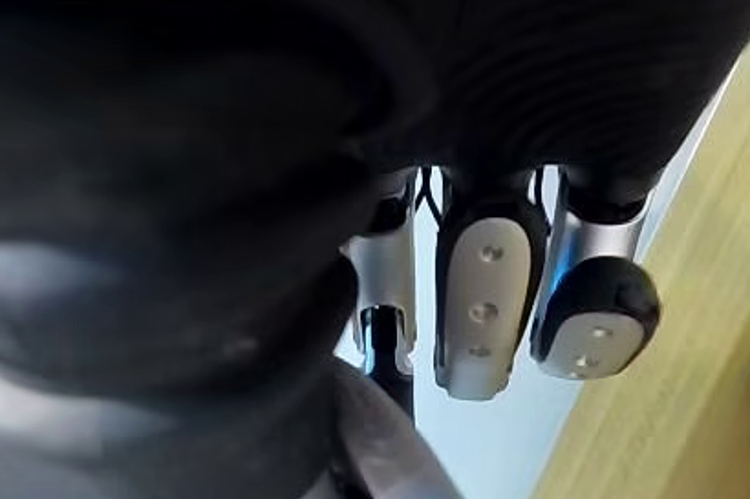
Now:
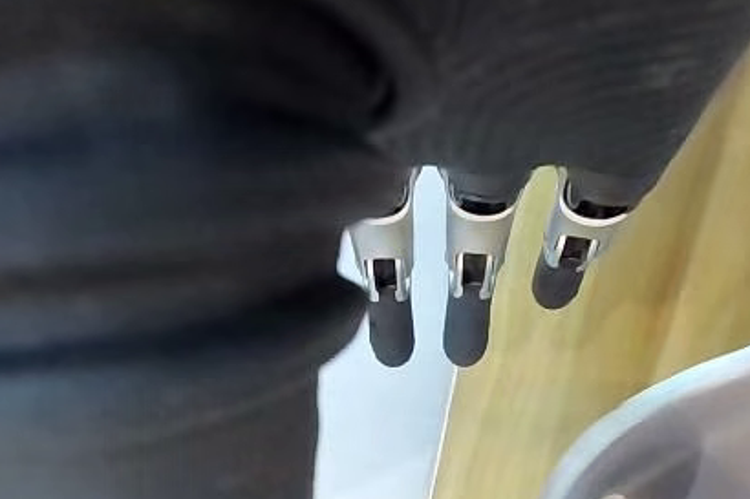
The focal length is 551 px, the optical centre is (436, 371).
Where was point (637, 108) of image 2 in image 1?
on the gripper
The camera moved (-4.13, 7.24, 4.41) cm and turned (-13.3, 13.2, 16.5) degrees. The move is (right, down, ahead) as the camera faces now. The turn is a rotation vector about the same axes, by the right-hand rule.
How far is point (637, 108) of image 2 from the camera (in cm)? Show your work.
In image 1: it moves with the camera, so can't triangulate
Estimated depth ≈ 6.6 cm
